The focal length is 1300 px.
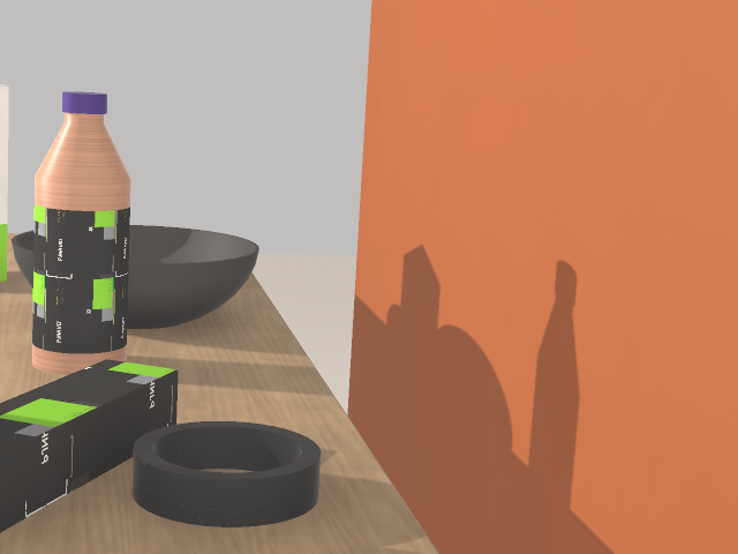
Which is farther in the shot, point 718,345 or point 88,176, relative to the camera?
point 88,176

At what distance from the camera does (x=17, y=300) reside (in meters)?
1.099

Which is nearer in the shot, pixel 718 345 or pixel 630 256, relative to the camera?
pixel 718 345

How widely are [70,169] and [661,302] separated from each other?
1.280 ft

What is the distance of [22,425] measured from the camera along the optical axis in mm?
631

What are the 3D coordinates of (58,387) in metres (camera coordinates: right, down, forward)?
(-0.169, 0.060, 0.702)

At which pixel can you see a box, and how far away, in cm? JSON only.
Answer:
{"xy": [36, 446], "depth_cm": 61.5}

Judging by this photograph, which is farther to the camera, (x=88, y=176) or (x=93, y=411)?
(x=88, y=176)

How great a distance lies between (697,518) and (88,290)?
0.420m

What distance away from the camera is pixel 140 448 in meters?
0.653

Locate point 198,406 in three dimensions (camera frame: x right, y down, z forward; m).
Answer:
(-0.108, 0.082, 0.818)

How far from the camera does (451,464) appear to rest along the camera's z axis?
114.0cm

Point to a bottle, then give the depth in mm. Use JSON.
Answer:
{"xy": [81, 244], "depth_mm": 858}

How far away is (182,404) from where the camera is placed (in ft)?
2.693

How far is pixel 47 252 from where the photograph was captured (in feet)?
2.833

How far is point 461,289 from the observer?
1.120m

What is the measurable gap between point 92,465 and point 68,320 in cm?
21.6

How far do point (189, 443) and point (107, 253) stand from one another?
0.219 metres

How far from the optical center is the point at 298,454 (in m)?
0.676
